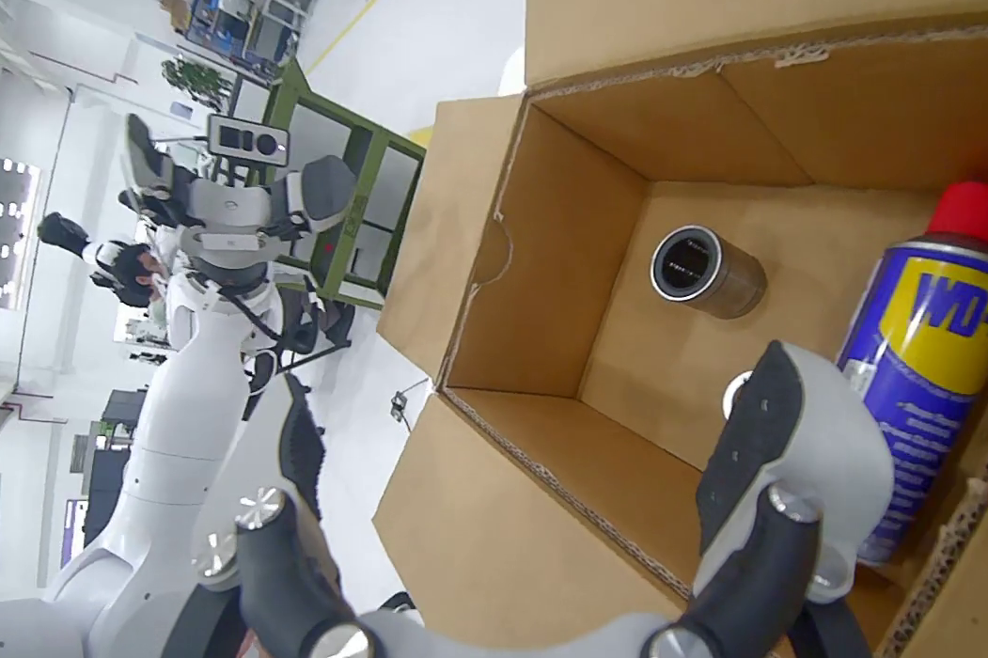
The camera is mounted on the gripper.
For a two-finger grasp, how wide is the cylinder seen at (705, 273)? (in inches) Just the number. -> 1.8
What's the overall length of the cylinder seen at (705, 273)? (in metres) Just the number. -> 0.086
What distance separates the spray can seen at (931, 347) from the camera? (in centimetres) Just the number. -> 19.3
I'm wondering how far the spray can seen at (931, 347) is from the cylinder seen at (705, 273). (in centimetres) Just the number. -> 12.5
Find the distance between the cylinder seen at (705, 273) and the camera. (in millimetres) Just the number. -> 283
